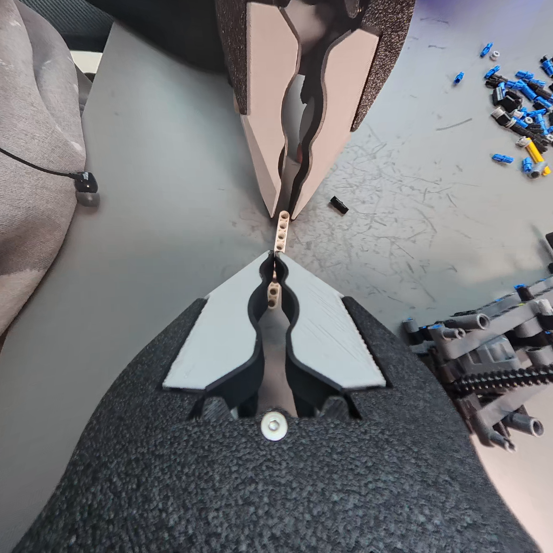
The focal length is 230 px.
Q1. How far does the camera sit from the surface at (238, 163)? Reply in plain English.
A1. The surface at (238, 163) is at a depth of 182 millimetres.

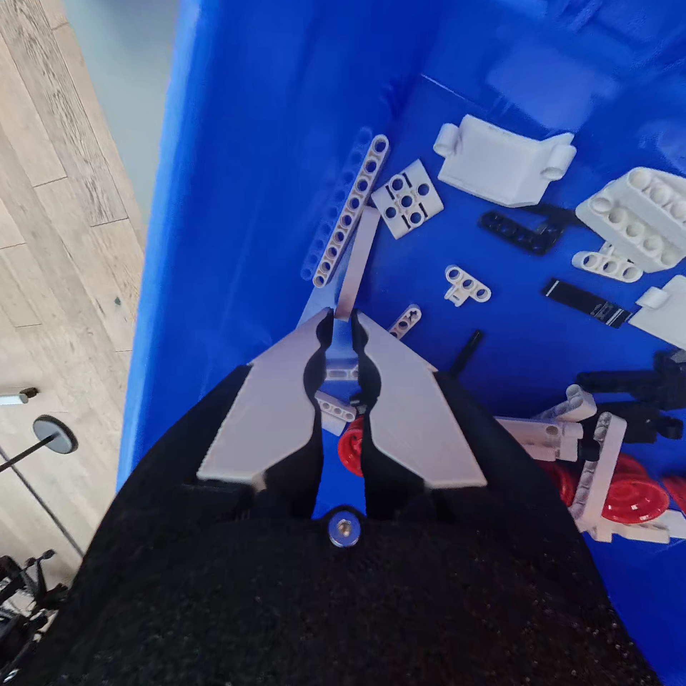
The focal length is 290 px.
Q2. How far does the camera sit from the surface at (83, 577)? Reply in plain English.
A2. The surface at (83, 577) is at a depth of 49 millimetres.

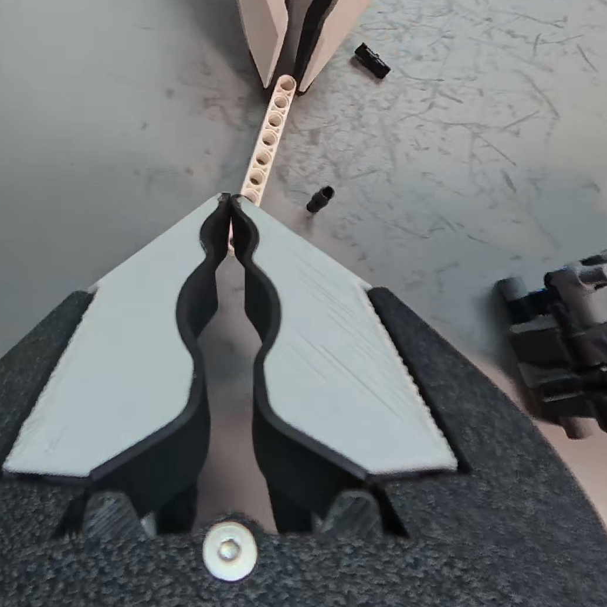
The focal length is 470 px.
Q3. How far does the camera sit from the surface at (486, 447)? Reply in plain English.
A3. The surface at (486, 447) is at a depth of 74 millimetres.

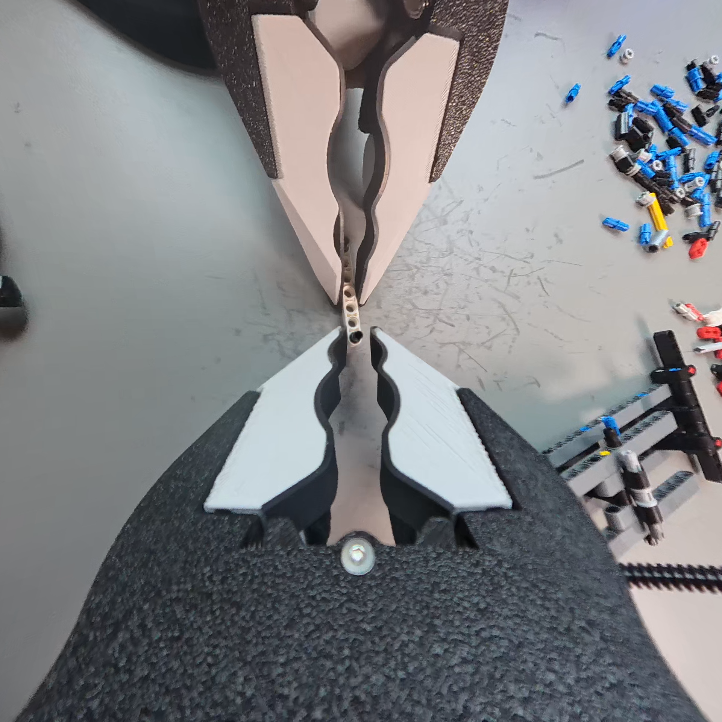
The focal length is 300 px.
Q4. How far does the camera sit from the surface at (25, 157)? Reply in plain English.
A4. The surface at (25, 157) is at a depth of 140 millimetres.

